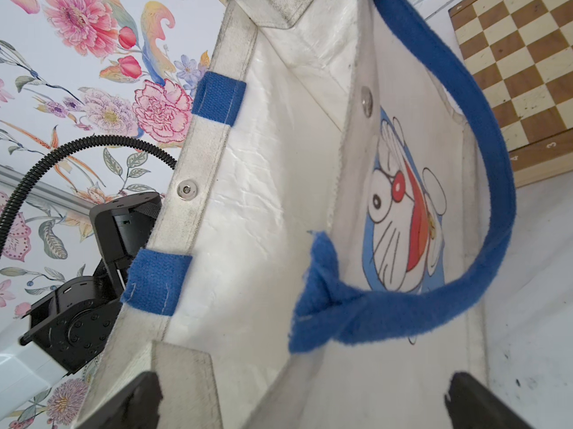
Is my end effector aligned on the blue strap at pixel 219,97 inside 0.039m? No.
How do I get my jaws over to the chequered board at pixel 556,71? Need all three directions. Right 0.220m / up 0.082m / forward 0.227m.
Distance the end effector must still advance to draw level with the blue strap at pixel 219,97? About 0.200m.
